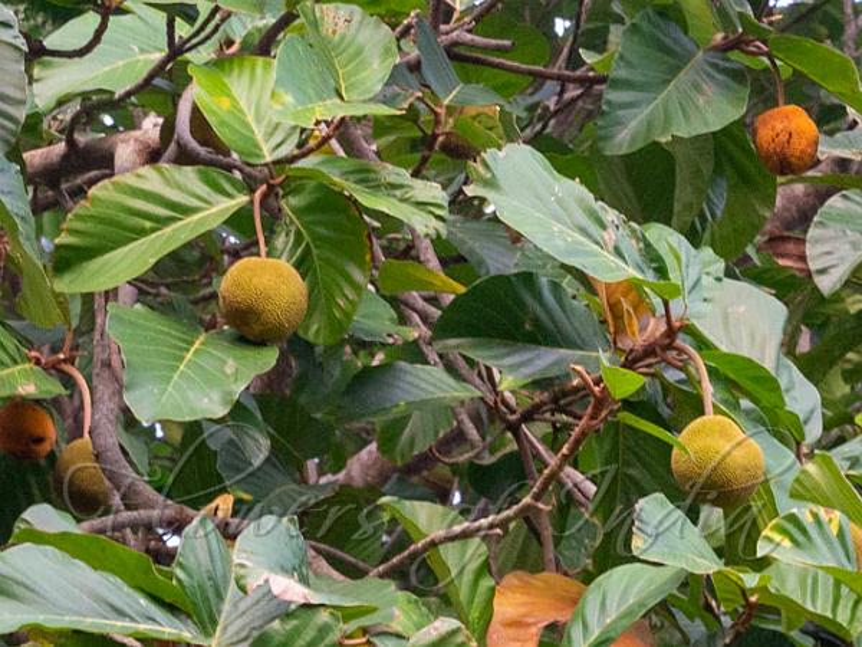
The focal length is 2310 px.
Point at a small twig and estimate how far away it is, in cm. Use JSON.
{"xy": [512, 511], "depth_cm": 157.3}
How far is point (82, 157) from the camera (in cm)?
210.3
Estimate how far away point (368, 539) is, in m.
2.155
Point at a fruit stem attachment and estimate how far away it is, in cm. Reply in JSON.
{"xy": [84, 394], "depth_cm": 183.5}
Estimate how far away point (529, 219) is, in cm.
166.3
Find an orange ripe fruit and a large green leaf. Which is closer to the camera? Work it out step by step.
Orange ripe fruit: pixel (786, 140), depth ≈ 203.0 cm
Large green leaf: pixel (561, 216), depth ≈ 168.7 cm
Comparison: 168.7 < 203.0
Closer to the camera: large green leaf
